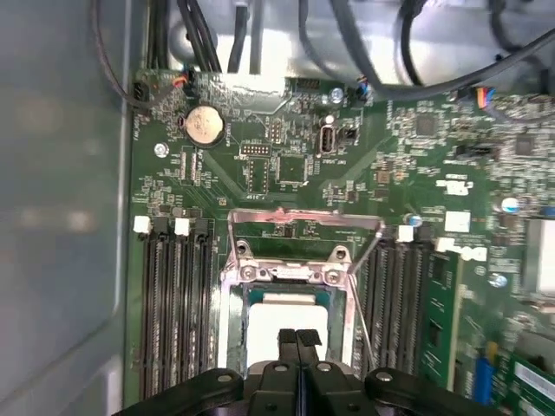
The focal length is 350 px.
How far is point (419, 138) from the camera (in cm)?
19.6
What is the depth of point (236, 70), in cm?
20.4
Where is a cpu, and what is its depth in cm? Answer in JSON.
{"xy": [264, 325], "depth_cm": 18.9}
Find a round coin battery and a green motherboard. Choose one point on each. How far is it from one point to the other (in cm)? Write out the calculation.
Round coin battery: at (204, 124), depth ≈ 18.5 cm
Green motherboard: at (286, 165), depth ≈ 19.4 cm
Difference in the image plane ≈ 5.0 cm
Depth difference = 19.4 - 18.5 = 0.9 cm
Straight-line distance = √(difference in the image plane² + depth difference²) = √(5.0² + 0.9²) = 5.1 cm
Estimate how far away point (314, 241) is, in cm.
19.6
